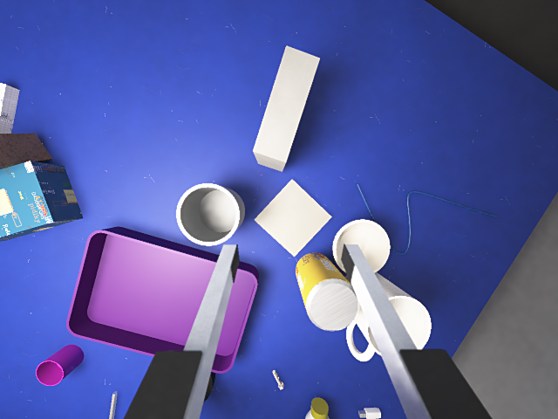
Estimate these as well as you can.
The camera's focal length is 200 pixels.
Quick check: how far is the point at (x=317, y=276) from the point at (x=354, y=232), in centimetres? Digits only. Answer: 13.5
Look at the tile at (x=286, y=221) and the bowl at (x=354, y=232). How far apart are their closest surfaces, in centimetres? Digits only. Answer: 2.7
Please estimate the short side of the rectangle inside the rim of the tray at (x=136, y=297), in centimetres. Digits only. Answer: 17.0
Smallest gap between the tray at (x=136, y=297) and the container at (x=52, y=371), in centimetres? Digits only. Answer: 5.3
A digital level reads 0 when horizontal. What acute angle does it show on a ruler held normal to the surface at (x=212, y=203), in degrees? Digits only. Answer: 90
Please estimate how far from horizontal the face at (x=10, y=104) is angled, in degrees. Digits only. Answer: 90
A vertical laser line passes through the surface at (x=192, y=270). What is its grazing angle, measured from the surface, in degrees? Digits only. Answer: 90
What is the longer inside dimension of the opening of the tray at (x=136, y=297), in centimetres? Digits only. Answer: 26.4
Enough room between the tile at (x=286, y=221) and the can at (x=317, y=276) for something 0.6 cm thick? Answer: yes
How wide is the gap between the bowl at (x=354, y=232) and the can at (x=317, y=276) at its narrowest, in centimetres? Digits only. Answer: 0.5
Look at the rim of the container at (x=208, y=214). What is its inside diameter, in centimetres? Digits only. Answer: 7.7
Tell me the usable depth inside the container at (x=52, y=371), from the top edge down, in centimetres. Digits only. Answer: 2.8
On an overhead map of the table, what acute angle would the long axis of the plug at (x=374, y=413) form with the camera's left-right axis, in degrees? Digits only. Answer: 1
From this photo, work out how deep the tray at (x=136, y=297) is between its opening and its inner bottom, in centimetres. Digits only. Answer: 3.2
